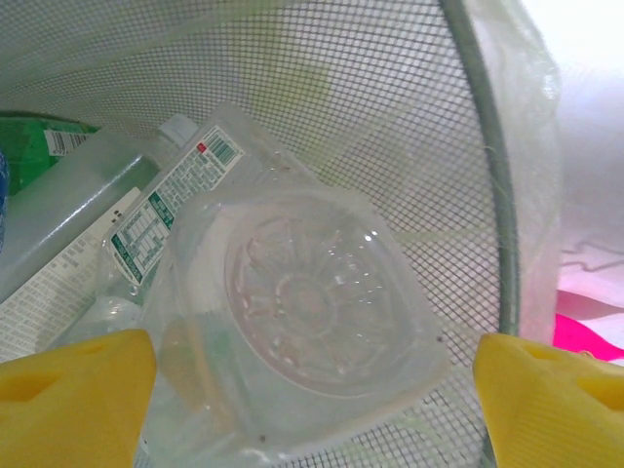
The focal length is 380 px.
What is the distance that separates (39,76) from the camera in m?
0.216

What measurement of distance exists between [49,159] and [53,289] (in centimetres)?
8.3

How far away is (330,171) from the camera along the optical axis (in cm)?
20.3

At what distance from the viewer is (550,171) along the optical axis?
0.161m

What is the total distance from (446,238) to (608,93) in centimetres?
19.8

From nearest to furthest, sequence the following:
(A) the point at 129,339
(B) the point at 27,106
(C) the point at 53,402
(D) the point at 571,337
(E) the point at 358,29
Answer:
(C) the point at 53,402, (A) the point at 129,339, (E) the point at 358,29, (B) the point at 27,106, (D) the point at 571,337

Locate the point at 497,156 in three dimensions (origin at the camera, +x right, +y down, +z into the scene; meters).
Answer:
(0.080, -0.032, 0.162)

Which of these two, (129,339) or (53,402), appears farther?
(129,339)

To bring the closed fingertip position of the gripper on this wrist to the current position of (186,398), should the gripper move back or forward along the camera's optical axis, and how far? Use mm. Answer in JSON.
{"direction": "forward", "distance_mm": 22}

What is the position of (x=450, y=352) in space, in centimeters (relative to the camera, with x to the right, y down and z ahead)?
(6.0, 5.2, 16.4)

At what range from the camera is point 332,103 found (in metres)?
0.182

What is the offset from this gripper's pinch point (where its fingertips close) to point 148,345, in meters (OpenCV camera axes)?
(-0.041, -0.002, -0.003)

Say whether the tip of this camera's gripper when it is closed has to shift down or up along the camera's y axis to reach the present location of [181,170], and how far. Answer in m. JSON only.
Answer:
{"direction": "up", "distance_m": 0.056}

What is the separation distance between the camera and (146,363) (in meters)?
0.091

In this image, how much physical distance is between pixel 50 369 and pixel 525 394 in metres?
0.091

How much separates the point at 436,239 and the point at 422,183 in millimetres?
26

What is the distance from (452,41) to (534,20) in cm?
14.6

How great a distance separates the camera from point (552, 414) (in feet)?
0.214

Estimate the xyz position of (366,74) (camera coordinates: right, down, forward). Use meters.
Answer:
(0.024, -0.069, 0.166)

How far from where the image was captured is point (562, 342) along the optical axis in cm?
43.5

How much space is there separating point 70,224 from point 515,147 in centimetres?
19.4

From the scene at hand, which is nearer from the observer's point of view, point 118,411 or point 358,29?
point 118,411

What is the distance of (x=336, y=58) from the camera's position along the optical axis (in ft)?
0.547

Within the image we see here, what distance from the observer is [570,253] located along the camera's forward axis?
0.403 m

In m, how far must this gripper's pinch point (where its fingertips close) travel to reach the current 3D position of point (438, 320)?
0.092

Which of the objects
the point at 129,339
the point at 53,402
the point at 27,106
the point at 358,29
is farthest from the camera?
the point at 27,106

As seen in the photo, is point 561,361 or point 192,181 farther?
point 192,181
